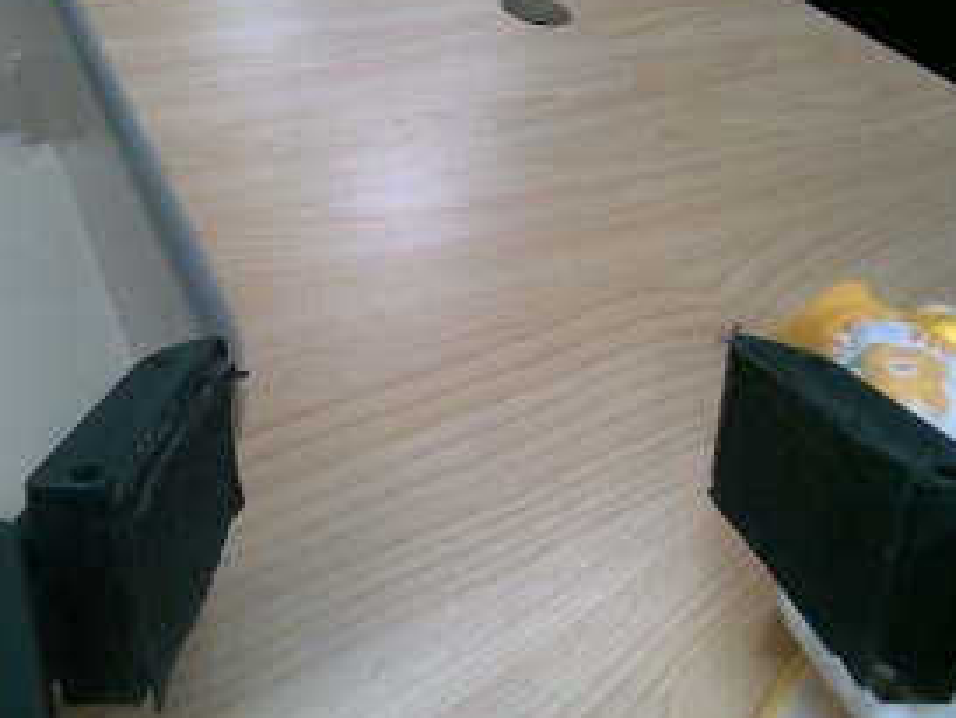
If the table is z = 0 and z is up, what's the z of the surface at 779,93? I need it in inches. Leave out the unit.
0.0
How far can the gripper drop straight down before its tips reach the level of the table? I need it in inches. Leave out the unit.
4.6
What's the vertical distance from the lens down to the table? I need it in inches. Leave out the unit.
8.0
